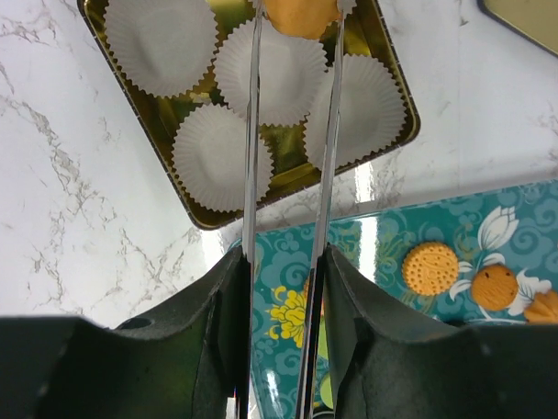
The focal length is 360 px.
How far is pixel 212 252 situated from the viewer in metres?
0.312

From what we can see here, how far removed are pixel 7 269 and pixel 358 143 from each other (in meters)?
0.311

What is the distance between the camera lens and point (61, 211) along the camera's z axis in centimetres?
30.0

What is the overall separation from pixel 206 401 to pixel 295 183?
7.74 inches

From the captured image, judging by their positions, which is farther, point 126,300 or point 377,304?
point 126,300

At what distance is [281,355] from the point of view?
334mm

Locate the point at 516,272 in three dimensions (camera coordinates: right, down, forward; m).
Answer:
(0.215, 0.057, 0.318)

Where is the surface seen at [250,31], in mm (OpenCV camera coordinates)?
(-19, -119, 240)

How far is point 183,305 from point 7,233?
11.75 inches

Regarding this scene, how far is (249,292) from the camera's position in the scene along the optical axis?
0.137m

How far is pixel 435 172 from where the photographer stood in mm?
299

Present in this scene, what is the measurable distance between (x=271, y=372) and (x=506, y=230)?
249 mm

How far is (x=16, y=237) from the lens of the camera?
11.99 inches

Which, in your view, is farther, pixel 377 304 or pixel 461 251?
pixel 461 251

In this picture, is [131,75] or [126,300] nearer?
[131,75]

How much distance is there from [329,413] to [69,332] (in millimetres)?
363

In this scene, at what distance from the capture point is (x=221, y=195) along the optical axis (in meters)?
0.267

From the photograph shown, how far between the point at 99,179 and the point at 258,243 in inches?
5.50

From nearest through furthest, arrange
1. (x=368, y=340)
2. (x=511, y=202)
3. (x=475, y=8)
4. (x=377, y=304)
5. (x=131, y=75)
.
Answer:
(x=368, y=340)
(x=377, y=304)
(x=131, y=75)
(x=475, y=8)
(x=511, y=202)

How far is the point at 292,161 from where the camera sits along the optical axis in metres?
0.265

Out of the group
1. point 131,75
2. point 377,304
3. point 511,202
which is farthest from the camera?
point 511,202

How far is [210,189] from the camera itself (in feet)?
0.883

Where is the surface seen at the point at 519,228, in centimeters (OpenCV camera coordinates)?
(21.2, 1.6, 30.9)
